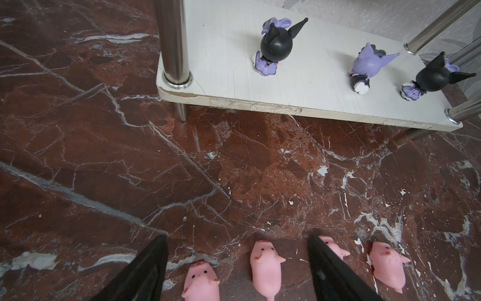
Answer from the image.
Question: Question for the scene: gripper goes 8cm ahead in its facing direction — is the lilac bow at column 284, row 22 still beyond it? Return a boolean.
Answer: True

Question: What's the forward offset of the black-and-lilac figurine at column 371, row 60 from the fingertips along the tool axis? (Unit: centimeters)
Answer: ~19.7cm

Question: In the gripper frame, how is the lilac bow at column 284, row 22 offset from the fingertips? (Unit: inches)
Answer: 1.9in right, 4.7in up, 6.2in forward

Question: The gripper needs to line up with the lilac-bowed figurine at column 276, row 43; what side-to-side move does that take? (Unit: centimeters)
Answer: 4.0cm right

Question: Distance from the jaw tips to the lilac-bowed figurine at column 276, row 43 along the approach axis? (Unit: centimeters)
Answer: ~14.6cm

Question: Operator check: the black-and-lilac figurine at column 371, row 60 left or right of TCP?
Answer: Right

